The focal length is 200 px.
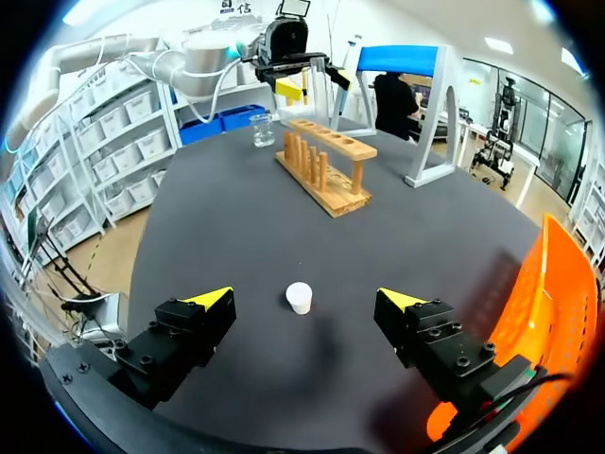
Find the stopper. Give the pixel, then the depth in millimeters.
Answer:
[300, 298], 153 millimeters

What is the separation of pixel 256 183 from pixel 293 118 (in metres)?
0.39

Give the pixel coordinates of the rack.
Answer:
(326, 170)

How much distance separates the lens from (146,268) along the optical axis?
0.21 m

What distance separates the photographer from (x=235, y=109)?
2.00 m

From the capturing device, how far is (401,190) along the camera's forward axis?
308mm

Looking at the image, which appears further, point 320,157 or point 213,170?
point 213,170

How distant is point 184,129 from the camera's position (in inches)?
56.77

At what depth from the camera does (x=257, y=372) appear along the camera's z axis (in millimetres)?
125

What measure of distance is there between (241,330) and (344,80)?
353 mm

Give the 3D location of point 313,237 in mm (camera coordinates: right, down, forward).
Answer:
(8, 21, 241)

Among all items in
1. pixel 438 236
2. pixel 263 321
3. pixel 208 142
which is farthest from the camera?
pixel 208 142

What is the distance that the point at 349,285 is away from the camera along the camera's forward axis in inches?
7.37

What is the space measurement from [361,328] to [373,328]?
11mm

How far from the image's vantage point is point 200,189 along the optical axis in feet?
1.19

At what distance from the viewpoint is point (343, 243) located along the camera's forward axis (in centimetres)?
23.0

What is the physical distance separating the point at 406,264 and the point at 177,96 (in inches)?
81.14

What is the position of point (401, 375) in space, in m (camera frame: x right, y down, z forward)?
(0.077, 0.125, 0.111)

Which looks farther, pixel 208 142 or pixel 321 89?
pixel 208 142

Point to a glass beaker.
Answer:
(263,129)
